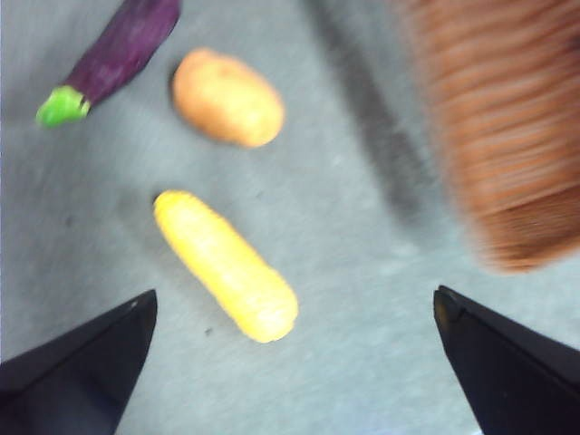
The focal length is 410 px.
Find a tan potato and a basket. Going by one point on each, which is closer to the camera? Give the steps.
Tan potato: pixel (227, 99), depth ~ 31.4 cm
Basket: pixel (507, 127), depth ~ 37.1 cm
Compare the depths: 31.4 < 37.1
Answer: tan potato
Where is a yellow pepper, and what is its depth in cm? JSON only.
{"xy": [227, 265], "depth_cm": 28.8}
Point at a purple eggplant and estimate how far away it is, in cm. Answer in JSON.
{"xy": [119, 54], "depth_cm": 31.1}
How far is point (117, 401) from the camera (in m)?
0.11
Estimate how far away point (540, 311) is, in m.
0.47
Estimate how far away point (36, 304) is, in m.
0.26
